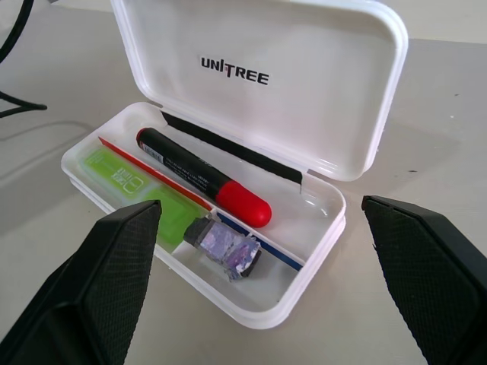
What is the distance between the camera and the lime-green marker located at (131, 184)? Approximately 20.8 centimeters.
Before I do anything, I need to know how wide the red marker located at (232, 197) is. Approximately 1.8 centimeters.
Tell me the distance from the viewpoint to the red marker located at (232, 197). Approximately 18.3 centimeters.
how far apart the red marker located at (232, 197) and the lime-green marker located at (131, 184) Approximately 7.6 centimeters.
